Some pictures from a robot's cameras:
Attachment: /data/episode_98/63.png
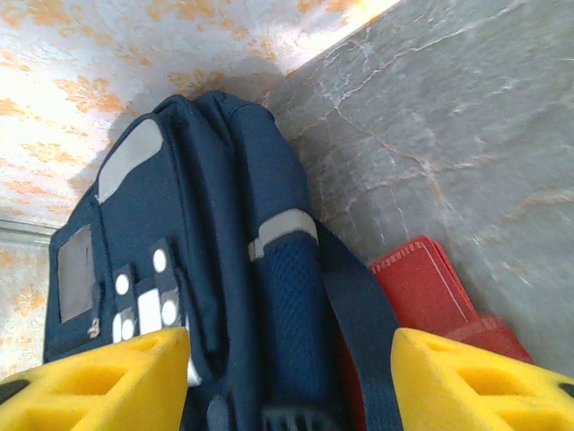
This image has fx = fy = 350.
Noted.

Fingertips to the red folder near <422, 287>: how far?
approximately 8.2 cm
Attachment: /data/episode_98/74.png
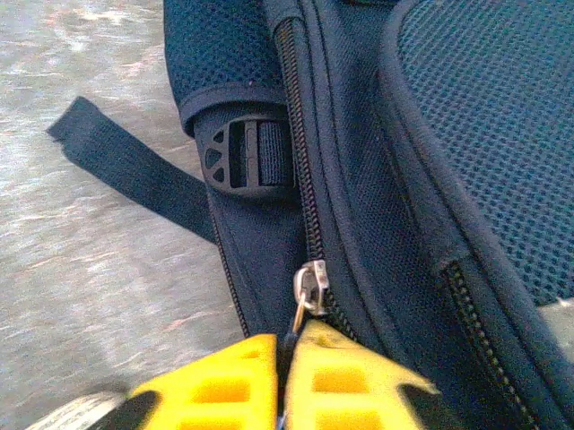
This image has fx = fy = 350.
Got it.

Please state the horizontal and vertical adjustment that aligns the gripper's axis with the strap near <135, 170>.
left by 7.5 cm, then up by 1.7 cm
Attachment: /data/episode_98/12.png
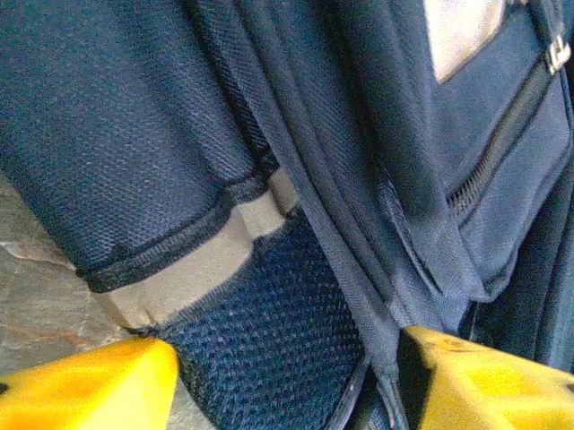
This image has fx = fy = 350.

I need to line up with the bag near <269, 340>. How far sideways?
left by 0.5 cm
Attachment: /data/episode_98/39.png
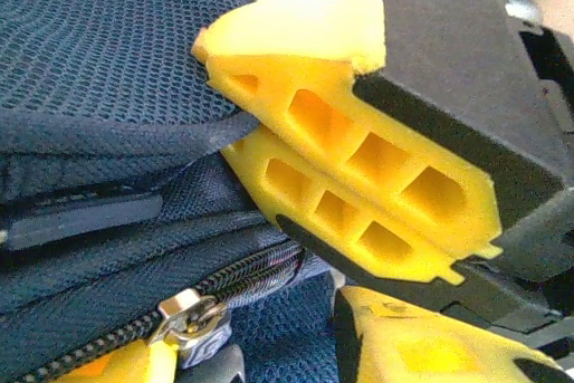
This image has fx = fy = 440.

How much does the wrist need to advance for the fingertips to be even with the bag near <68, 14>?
approximately 1.1 cm
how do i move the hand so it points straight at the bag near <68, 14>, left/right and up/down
left by 3.4 cm, then up by 6.0 cm
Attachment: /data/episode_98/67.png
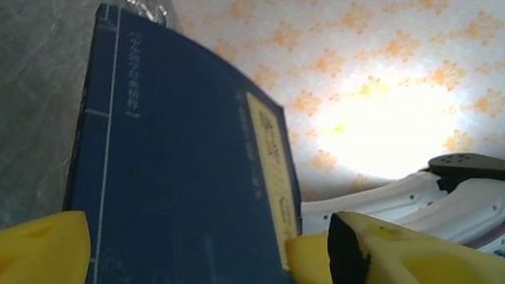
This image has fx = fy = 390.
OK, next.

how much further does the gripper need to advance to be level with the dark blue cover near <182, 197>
approximately 2.8 cm
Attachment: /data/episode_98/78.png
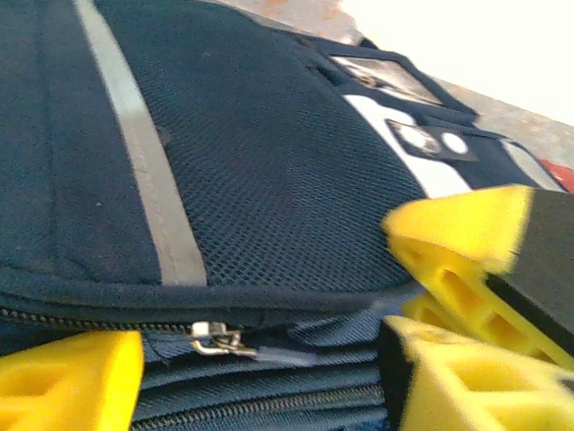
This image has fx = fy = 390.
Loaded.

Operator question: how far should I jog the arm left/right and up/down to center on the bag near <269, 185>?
right by 0.3 cm, then up by 2.5 cm
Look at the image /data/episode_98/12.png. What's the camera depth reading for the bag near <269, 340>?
approximately 9.1 cm
